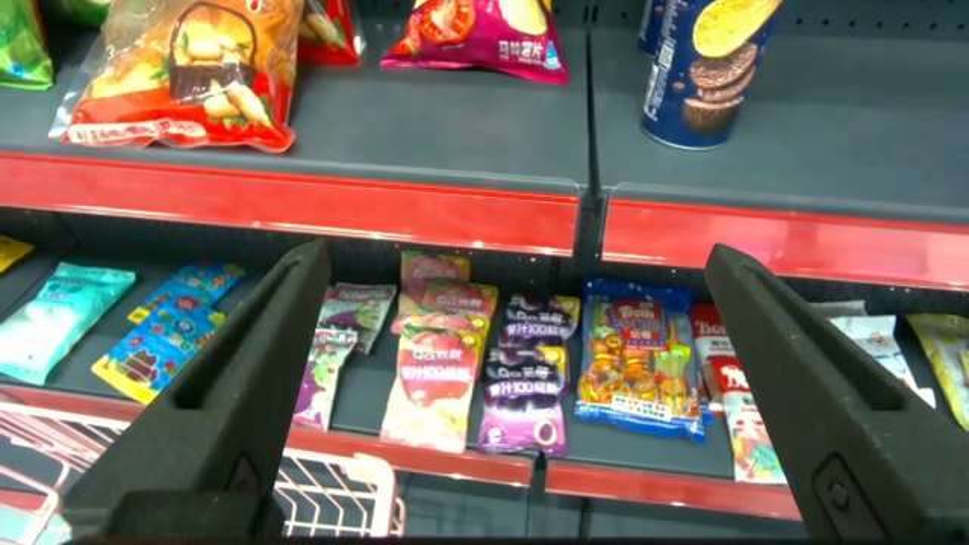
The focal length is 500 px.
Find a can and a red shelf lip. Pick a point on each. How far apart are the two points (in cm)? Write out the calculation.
Can: pixel (715, 31), depth ≈ 31.2 cm
Red shelf lip: pixel (321, 205), depth ≈ 35.2 cm
Offset across the image ≈ 28.0 cm
Depth offset = 35.2 − 31.2 = 4.0 cm
Total distance = √(offset across the image² + depth offset²) = √(28.0² + 4.0²) = 28.3 cm
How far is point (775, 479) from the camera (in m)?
0.611
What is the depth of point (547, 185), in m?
0.330
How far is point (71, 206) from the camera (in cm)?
39.5
